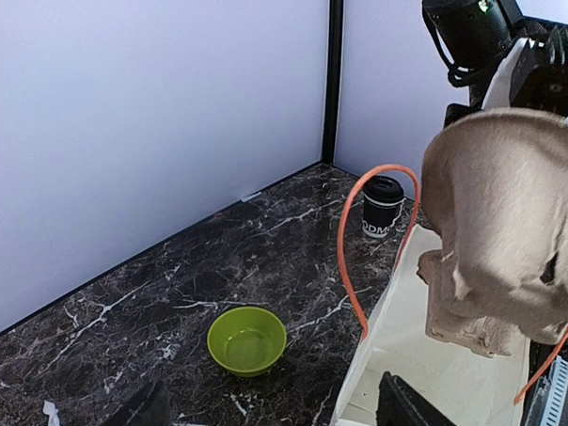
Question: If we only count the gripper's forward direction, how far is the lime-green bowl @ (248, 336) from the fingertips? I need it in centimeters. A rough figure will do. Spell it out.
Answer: thirty-one centimetres

